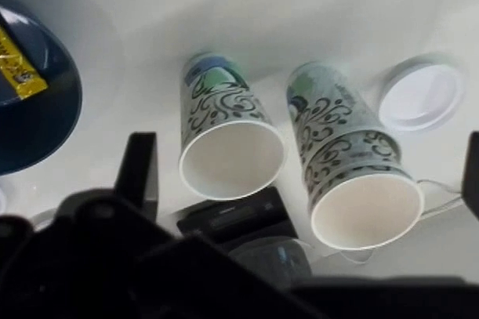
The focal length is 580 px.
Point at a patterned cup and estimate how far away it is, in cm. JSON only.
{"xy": [232, 157], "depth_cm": 46.3}
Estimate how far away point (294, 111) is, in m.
0.531
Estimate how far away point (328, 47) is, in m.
0.547
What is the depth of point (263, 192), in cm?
64.7
